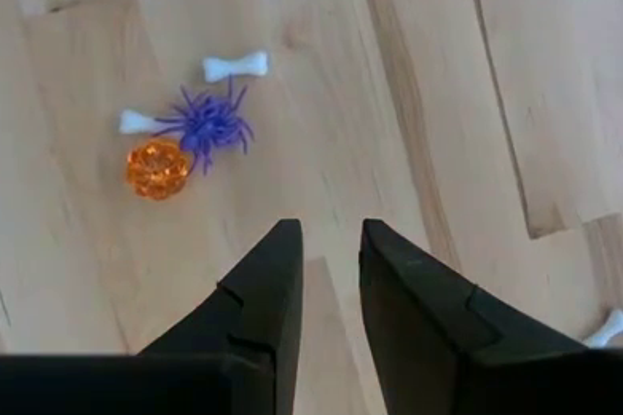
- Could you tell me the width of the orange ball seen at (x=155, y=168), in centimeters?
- 2.4 cm
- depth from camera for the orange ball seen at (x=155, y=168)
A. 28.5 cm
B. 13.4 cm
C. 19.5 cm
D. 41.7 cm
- C. 19.5 cm
